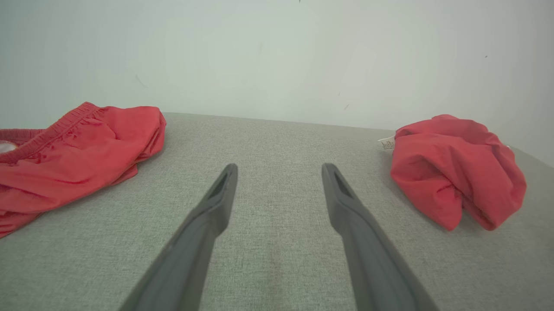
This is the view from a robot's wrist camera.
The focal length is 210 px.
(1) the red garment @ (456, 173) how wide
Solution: approx. 15.4 cm
